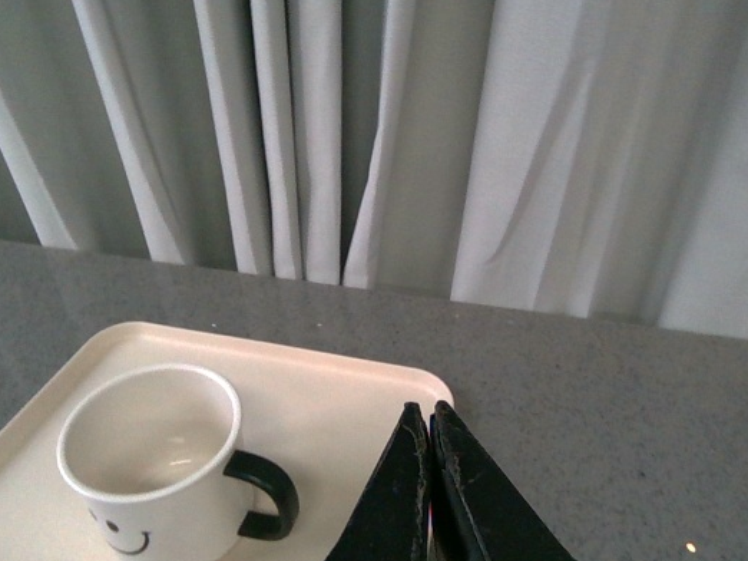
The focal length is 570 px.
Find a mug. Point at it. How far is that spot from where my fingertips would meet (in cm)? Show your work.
Where the fingertips would meet: at (426, 419), depth ≈ 10.0 cm
Mug: at (159, 469), depth ≈ 35.7 cm
Forward = object depth - fingertip depth = 35.7 - 10.0 = 25.7 cm
Right of the fingertips ≈ -14.7 cm
Down from the fingertips ≈ 9.0 cm
Distance = sqrt(forward^2 + right^2 + down^2) = sqrt(25.7^2 + (-14.7)^2 + 9.0^2) = 30.9 cm
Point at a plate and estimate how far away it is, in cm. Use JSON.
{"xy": [6, 527], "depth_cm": 34.6}
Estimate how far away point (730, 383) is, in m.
0.45
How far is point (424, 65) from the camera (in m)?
0.42
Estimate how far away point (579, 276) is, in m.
0.50
